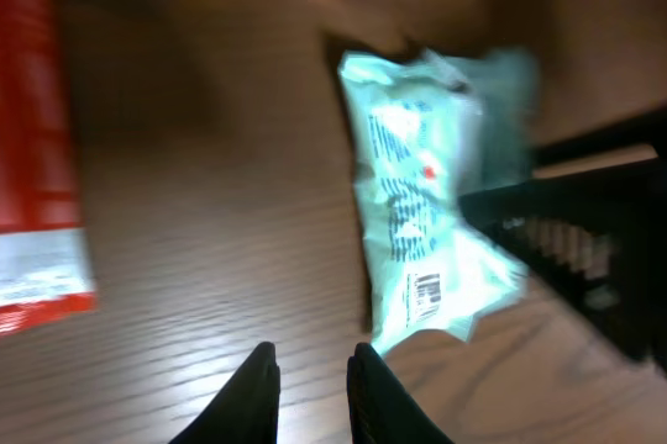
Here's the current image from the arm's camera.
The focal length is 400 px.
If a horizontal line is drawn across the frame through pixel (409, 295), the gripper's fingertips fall below it.
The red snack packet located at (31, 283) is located 100 mm from the end effector's fingertips.
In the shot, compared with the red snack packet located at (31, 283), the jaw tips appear lower.
